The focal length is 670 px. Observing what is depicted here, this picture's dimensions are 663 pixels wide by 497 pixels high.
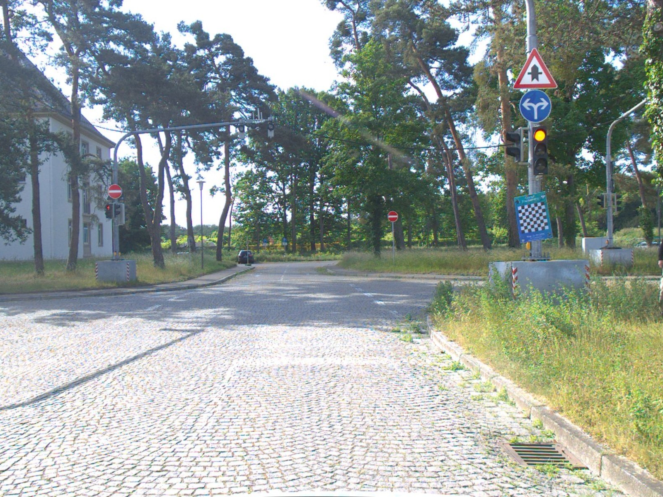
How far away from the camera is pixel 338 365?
28.5 ft

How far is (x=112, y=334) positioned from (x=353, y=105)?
3283 centimetres

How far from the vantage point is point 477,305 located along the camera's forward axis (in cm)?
1079

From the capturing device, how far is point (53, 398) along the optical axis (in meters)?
7.20

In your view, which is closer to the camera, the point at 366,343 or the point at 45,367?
the point at 45,367

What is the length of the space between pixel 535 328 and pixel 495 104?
2636 centimetres

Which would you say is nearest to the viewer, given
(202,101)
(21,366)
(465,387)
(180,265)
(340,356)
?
(465,387)

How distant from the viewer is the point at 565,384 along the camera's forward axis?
21.2 ft

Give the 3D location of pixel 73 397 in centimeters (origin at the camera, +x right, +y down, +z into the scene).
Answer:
(-277, 153, 714)

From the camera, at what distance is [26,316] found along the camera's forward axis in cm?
1683

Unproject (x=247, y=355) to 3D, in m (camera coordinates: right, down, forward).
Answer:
(-1.20, 1.46, 9.54)

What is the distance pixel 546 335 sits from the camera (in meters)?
8.03

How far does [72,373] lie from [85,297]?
1594cm

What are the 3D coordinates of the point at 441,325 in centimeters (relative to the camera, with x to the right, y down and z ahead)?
(185, 124, 1128)

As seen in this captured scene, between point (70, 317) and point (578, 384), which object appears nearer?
point (578, 384)

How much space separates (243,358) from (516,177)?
29.9 meters

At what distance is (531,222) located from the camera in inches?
1798

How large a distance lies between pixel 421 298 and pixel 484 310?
30.9 feet

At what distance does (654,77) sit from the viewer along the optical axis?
44.9 ft

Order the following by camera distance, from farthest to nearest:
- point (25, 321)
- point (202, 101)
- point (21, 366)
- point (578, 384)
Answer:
point (202, 101), point (25, 321), point (21, 366), point (578, 384)

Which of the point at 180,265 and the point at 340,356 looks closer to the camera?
the point at 340,356

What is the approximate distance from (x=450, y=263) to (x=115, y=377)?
2774 centimetres

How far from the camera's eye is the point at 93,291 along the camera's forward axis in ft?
86.9
